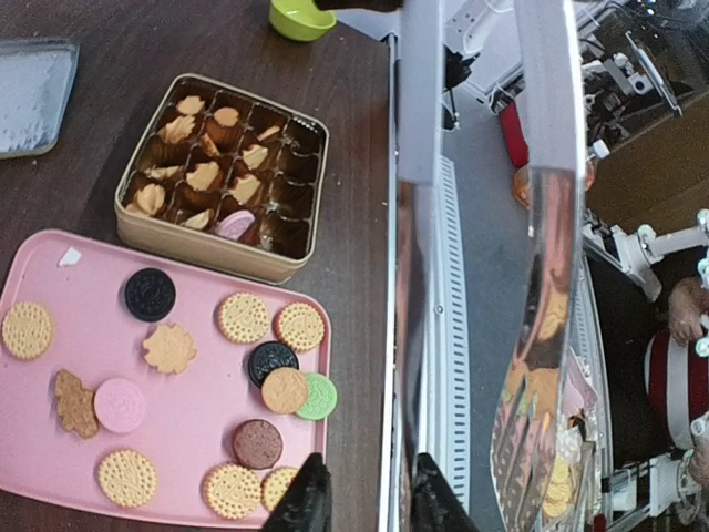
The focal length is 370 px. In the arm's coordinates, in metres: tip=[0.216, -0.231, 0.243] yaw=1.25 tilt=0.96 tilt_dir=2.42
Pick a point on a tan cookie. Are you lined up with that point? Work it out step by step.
Tan cookie: at (126, 473)
Going straight down, the gripper lands at: (232, 441)
Error right in the picture ≈ -0.084 m
Error up in the picture ≈ -0.038 m
Picture right, in the arm's axes = (cos(yaw), sin(yaw)) = (cos(1.25), sin(1.25)) = (0.315, 0.949)
Picture up, in the arm's axes = (-sin(yaw), cos(yaw)) = (-0.949, 0.315)
Move = error right · picture right + error up · picture up = -0.084 · (0.315, 0.949) + (-0.038) · (-0.949, 0.315) = (0.010, -0.092) m
Target = tip + move = (0.216, -0.231) + (0.010, -0.092) = (0.226, -0.323) m
Distance to move = √(0.010² + (-0.092)²) = 0.093 m
Lined up (within 0.02 m)? 0.093 ≥ 0.02, so no
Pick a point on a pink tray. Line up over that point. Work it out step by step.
Pink tray: at (195, 407)
Going straight down, the gripper lands at: (232, 441)
Error right in the picture ≈ -0.032 m
Error up in the picture ≈ 0.025 m
Picture right, in the arm's axes = (cos(yaw), sin(yaw)) = (cos(1.25), sin(1.25)) = (0.315, 0.949)
Picture up, in the arm's axes = (-sin(yaw), cos(yaw)) = (-0.949, 0.315)
Move = error right · picture right + error up · picture up = -0.032 · (0.315, 0.949) + 0.025 · (-0.949, 0.315) = (-0.034, -0.022) m
Target = tip + move = (0.216, -0.231) + (-0.034, -0.022) = (0.182, -0.253) m
Distance to move = √((-0.034)² + (-0.022)²) = 0.040 m
Lined up before the move (within 0.02 m)? 0.040 ≥ 0.02, so no
